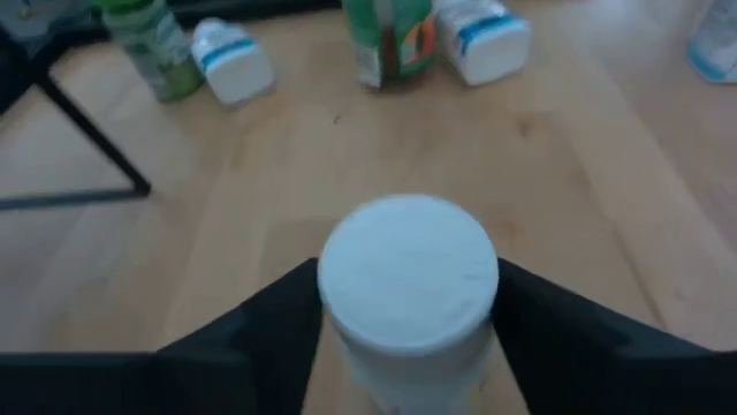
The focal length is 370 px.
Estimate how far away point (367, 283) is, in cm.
8.9
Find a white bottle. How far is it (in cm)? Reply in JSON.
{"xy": [405, 283], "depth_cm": 8.8}
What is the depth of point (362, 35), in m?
0.26
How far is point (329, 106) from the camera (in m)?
0.29
